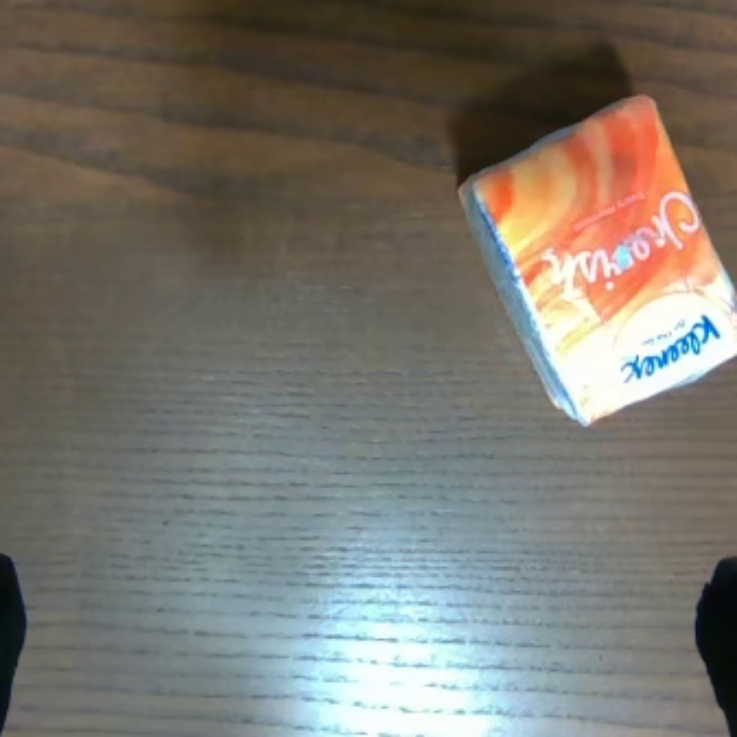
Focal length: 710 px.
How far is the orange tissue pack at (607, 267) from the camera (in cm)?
18.4
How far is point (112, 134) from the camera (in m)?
0.203
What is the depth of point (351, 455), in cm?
21.8
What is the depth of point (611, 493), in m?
0.221
